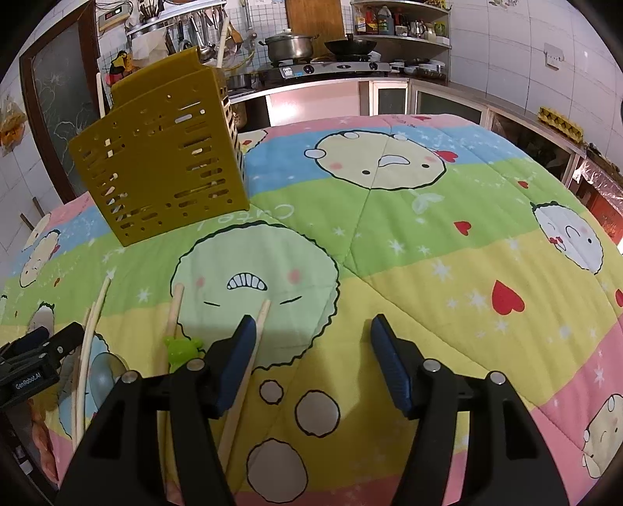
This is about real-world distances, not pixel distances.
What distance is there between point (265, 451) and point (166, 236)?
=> around 19.3 cm
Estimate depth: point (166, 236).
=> around 19.4 cm
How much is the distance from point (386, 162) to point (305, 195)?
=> around 9.8 cm
